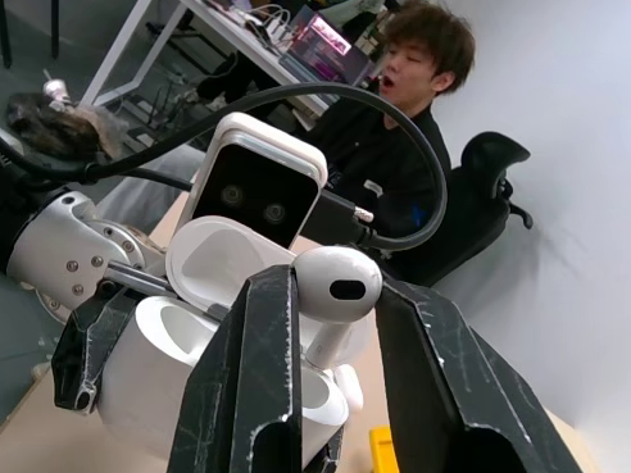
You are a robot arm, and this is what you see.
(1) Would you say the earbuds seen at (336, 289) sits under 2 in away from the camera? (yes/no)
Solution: No
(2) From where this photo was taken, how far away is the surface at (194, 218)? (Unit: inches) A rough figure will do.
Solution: 8 in
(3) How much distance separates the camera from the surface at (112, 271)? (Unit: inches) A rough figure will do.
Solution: 6 in
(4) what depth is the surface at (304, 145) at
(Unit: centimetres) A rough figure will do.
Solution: 19 cm
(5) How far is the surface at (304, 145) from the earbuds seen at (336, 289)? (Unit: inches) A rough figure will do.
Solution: 4 in
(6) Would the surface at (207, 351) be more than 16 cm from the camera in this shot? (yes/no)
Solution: No
